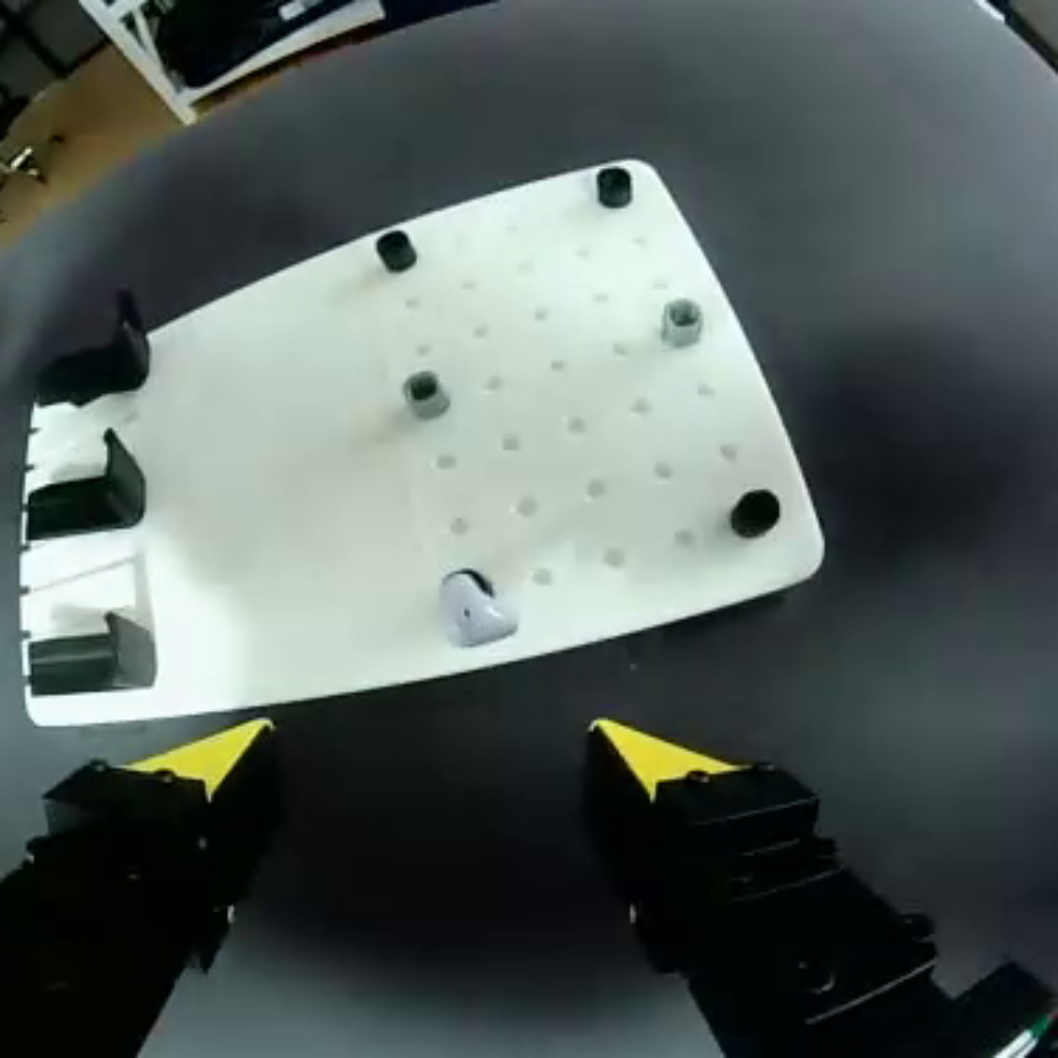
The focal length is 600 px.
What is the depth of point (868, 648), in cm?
13.5
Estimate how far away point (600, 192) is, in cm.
18.0
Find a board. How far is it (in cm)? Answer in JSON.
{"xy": [544, 429], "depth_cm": 16.9}
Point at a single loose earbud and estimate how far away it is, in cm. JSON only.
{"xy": [474, 612], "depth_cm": 13.1}
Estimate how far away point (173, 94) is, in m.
1.37
